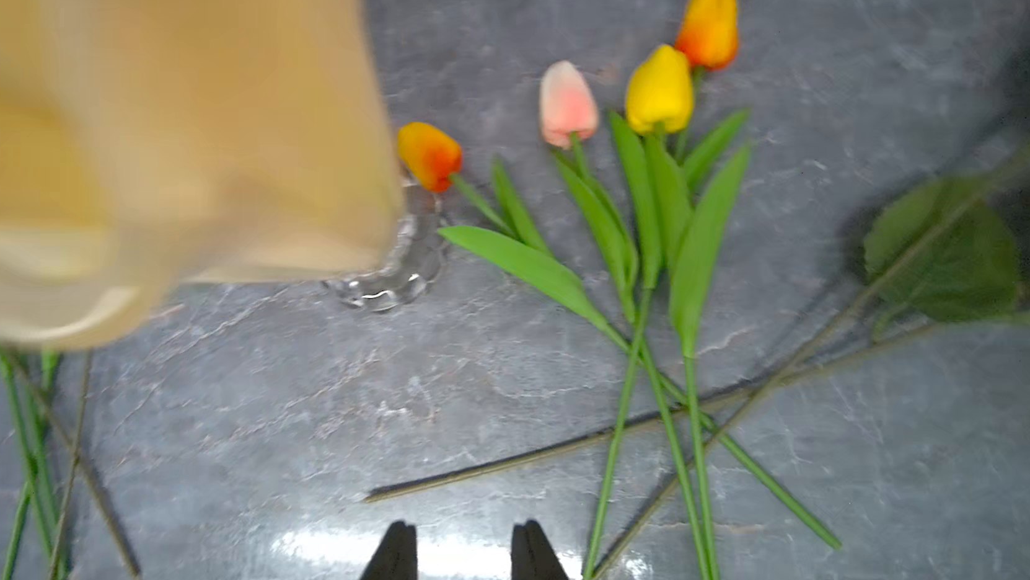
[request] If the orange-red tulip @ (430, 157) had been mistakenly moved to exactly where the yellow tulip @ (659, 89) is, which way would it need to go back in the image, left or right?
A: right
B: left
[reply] B
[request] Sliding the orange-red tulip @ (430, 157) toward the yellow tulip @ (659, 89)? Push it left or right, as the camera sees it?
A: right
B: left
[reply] A
